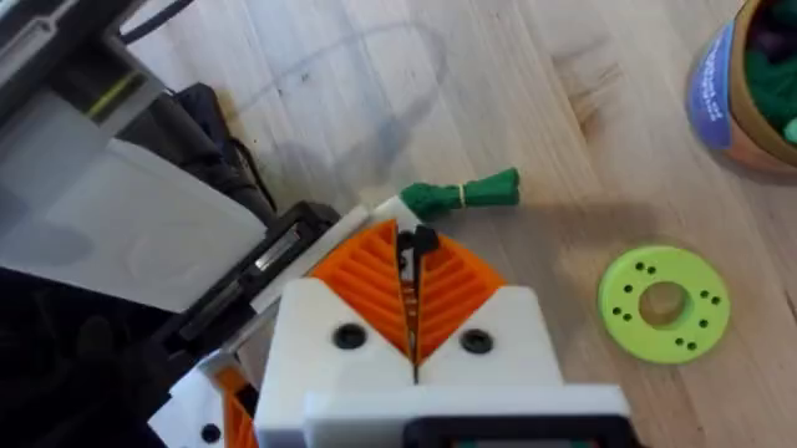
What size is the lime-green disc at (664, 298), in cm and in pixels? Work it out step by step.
Actual size ≈ 8.7 cm
Opposite edges: (664, 247), (664, 362)
Size in the image = 362 − 247 = 115 px
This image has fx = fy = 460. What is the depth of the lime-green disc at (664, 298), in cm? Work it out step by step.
Depth = focal length × actual size / size in the image = 460 × 8.7 / 115 = 34.8 cm
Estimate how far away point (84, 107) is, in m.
0.132
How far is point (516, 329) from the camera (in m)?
0.144
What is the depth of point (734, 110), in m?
0.276
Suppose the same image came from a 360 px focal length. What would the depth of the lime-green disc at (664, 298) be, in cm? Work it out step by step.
Depth = focal length × actual size / size in the image = 360 × 8.7 / 115 = 27.2 cm
